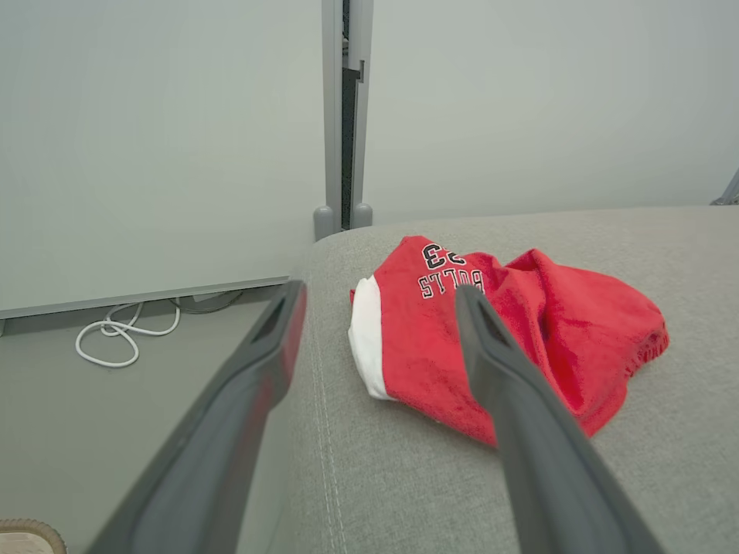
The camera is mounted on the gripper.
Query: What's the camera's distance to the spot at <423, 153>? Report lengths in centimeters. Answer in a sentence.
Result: The depth of the spot at <423, 153> is 72.3 cm.
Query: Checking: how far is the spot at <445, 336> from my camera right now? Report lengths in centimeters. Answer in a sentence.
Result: In this image, the depth of the spot at <445, 336> is roughly 25.0 cm.
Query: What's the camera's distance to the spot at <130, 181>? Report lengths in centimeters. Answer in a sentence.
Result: The spot at <130, 181> appears at a camera distance of 62.7 cm.
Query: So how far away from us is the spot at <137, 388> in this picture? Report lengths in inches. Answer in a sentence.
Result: The depth of the spot at <137, 388> is 26.8 in.
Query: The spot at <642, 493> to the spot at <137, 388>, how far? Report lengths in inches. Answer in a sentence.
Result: Taking depth into account, the spot at <642, 493> and the spot at <137, 388> are 29.5 in apart.
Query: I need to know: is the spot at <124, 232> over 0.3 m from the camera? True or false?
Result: true
